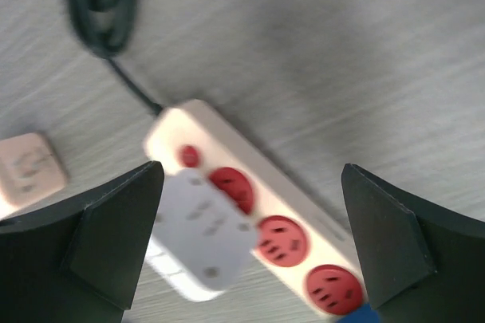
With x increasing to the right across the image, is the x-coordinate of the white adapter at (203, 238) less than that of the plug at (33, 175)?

no

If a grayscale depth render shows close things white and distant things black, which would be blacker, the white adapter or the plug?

the plug

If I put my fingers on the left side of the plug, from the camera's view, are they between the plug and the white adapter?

no

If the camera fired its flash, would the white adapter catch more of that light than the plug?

yes

